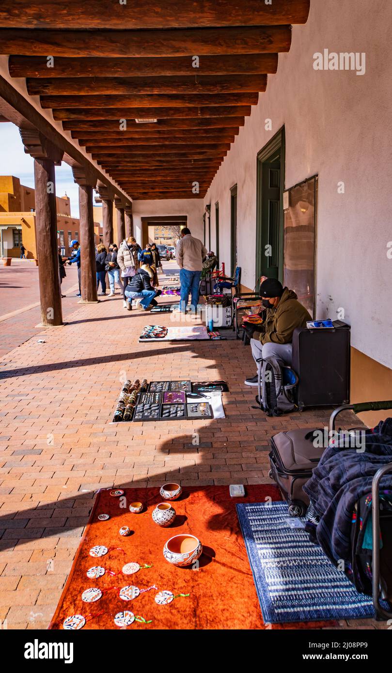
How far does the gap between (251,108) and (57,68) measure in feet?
13.0

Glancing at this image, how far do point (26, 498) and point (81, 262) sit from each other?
1001cm

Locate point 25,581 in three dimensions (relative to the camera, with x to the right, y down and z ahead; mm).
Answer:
(-882, 1270, 2586)

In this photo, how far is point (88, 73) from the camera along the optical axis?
718cm

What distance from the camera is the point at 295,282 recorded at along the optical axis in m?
6.61

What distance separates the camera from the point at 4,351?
807 cm

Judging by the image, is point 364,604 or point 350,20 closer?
point 364,604

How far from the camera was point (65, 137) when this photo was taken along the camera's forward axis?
10414 millimetres

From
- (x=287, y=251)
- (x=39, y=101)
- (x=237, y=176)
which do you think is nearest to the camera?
(x=287, y=251)

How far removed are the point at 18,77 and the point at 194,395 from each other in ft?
17.6

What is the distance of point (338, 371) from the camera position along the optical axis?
4.86 metres

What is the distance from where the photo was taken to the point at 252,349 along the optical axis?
19.3ft

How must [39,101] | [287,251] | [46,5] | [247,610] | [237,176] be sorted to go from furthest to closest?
[237,176]
[39,101]
[287,251]
[46,5]
[247,610]

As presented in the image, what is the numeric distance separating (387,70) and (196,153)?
11051 mm

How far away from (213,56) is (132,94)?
181 cm

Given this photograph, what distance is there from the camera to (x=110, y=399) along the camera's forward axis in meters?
5.56

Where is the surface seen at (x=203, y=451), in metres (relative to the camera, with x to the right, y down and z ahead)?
(0.06, 0.95, 4.14)

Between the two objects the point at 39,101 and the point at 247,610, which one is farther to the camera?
the point at 39,101

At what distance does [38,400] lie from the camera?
18.4 feet

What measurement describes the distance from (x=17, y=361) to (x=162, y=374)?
2.35 meters

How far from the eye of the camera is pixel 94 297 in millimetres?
13945

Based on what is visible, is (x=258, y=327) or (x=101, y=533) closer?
(x=101, y=533)

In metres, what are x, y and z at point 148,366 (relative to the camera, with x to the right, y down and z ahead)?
(-0.66, 0.42, 6.97)
